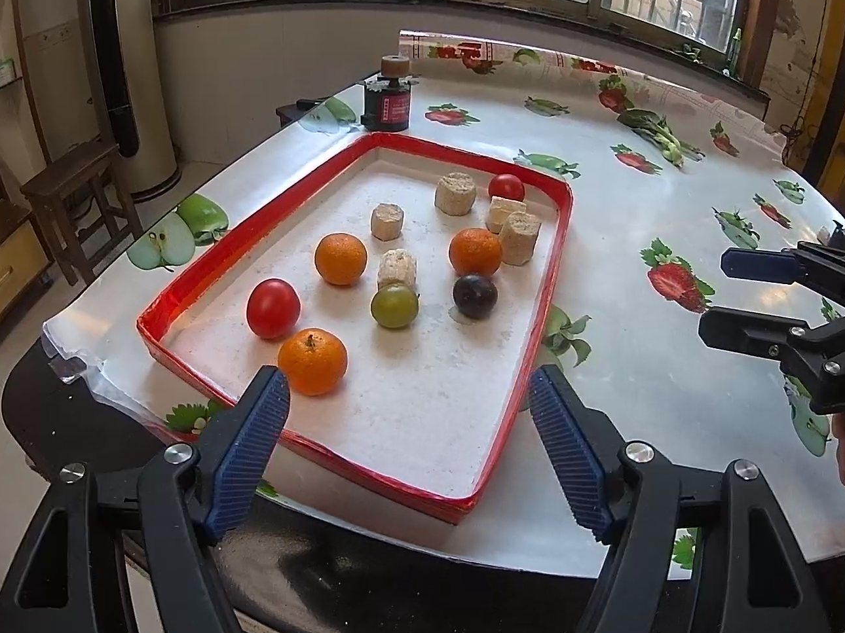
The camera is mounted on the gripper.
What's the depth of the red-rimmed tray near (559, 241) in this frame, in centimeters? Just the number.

28.7

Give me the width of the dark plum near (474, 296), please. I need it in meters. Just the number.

0.027

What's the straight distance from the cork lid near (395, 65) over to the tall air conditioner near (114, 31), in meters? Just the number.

1.622

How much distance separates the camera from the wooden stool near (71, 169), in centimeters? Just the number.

104.4

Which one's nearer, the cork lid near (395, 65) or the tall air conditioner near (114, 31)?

cork lid

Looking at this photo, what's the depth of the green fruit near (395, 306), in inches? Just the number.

9.0

